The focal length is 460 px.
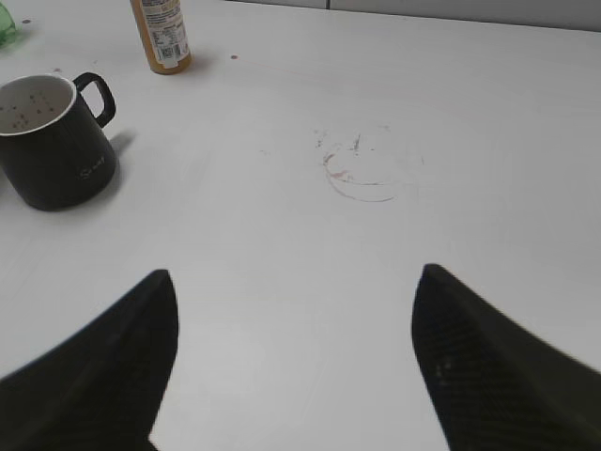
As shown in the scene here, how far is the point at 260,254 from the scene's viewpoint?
1.250ft

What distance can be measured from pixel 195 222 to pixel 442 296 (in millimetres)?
326

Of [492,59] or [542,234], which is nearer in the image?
[542,234]

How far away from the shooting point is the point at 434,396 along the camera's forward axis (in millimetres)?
109

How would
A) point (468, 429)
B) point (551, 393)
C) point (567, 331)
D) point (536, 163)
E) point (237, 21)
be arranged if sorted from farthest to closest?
point (237, 21), point (536, 163), point (567, 331), point (468, 429), point (551, 393)

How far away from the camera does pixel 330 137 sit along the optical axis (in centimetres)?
47.0

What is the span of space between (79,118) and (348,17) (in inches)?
15.29

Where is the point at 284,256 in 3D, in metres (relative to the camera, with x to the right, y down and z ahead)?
(-0.015, 0.040, 0.379)

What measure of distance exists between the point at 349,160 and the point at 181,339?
22.6cm

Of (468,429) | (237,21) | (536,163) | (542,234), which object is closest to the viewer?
(468,429)

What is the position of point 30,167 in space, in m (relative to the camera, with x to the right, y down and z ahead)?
(-0.216, -0.032, 0.370)

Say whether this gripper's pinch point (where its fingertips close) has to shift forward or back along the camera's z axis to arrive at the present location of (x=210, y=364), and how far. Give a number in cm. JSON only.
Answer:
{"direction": "forward", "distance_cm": 20.3}

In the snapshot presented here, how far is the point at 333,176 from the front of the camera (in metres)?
0.43

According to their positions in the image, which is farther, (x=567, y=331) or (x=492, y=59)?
(x=492, y=59)

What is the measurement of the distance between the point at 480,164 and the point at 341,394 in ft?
0.84

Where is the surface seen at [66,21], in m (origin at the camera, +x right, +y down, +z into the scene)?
(-0.317, -0.252, 0.625)

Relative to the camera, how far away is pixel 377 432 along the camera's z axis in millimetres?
295

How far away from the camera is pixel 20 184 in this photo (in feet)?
1.27

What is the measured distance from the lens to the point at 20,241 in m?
0.39

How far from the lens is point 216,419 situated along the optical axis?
30.1cm

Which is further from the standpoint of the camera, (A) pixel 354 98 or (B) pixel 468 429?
(A) pixel 354 98

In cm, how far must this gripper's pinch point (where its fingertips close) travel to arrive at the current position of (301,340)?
22.3

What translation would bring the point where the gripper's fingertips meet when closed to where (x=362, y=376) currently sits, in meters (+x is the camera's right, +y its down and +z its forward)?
(0.042, 0.089, 0.196)

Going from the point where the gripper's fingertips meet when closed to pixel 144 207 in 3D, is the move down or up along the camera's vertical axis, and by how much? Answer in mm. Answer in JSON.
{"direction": "up", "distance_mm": 27}

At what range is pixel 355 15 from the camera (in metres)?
0.62

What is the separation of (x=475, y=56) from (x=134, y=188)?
1.368 feet

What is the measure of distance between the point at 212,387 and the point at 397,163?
25.9 centimetres
